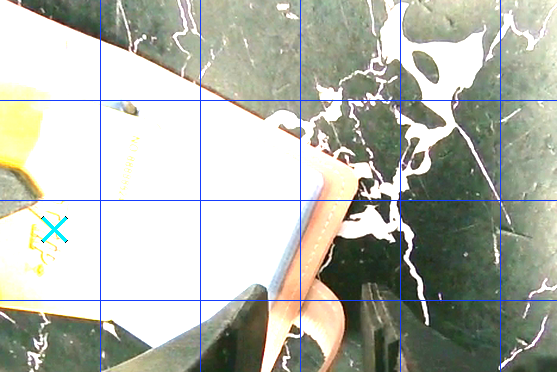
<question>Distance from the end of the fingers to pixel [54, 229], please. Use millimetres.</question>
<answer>About 90 millimetres from pixel [54, 229].</answer>
